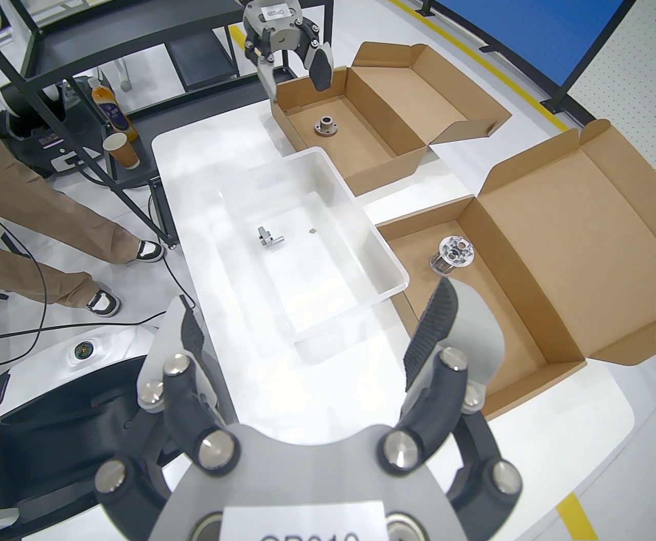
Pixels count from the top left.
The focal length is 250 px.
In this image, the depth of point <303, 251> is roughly 18 inches.
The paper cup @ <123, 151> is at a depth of 30 inches.
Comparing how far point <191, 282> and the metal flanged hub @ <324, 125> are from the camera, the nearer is the metal flanged hub @ <324, 125>.
